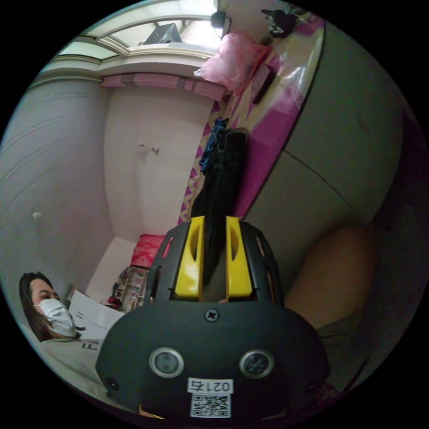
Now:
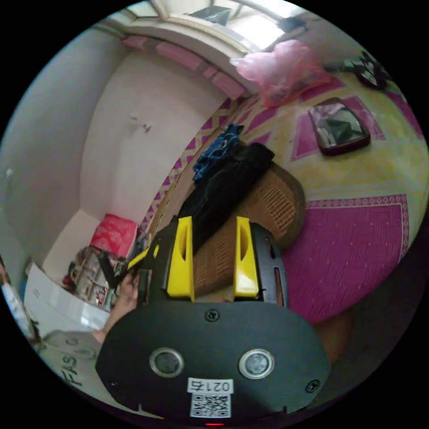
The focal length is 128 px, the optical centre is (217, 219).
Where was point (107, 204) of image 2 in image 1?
[139, 226]
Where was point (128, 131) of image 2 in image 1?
[140, 158]
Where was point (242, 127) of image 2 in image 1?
[228, 119]
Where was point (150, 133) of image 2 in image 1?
[160, 154]
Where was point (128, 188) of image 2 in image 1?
[155, 207]
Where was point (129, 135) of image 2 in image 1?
[142, 161]
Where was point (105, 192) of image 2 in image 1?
[135, 216]
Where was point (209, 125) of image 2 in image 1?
[208, 130]
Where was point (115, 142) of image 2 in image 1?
[132, 170]
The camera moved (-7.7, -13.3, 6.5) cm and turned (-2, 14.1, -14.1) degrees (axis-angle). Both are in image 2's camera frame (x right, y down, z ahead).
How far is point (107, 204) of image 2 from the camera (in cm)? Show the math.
Same point in image 1: (139, 226)
Lens distortion: too large to triangulate
Estimated depth: about 235.4 cm
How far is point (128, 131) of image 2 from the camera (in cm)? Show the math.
Same point in image 1: (140, 158)
Lens distortion: too large to triangulate
Estimated depth: about 150.4 cm
